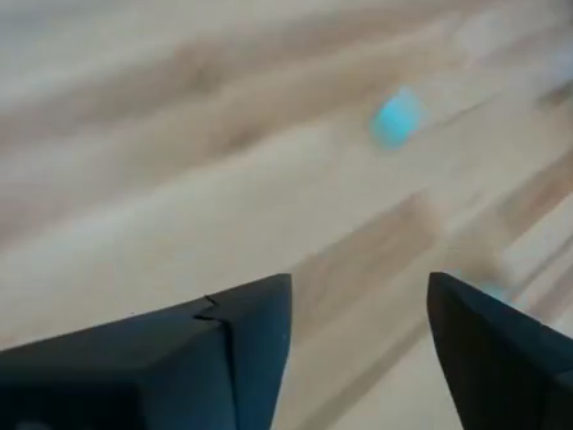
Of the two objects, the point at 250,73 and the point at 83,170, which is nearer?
the point at 83,170

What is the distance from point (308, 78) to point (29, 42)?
180 millimetres

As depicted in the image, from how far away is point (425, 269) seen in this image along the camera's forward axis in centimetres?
33.6

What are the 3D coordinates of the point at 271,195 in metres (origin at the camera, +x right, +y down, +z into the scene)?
(-0.010, -0.013, 0.293)

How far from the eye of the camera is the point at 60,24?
25.9 cm

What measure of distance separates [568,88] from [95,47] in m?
0.500

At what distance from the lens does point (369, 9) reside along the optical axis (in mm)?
361

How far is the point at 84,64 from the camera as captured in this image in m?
0.260

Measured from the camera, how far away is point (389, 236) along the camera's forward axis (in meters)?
0.327

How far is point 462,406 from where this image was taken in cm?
8.3

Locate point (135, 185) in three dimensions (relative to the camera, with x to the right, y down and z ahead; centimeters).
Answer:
(-9.1, -1.8, 26.0)

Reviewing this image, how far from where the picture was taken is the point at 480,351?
0.074 meters

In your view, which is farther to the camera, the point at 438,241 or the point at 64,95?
the point at 438,241

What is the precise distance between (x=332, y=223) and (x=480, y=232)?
0.158 meters

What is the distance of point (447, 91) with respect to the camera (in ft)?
1.255

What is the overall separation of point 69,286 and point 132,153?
0.278ft

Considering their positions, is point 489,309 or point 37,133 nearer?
point 489,309

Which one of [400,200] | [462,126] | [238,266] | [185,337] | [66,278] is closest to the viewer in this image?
[185,337]

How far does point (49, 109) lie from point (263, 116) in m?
0.131

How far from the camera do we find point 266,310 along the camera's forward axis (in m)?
0.083

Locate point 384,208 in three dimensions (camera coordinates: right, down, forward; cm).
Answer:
(8.0, -0.5, 33.1)

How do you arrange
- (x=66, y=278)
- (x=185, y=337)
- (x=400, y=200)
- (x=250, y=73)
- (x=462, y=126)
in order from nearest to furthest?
(x=185, y=337) → (x=66, y=278) → (x=250, y=73) → (x=400, y=200) → (x=462, y=126)

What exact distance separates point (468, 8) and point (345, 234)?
292 mm
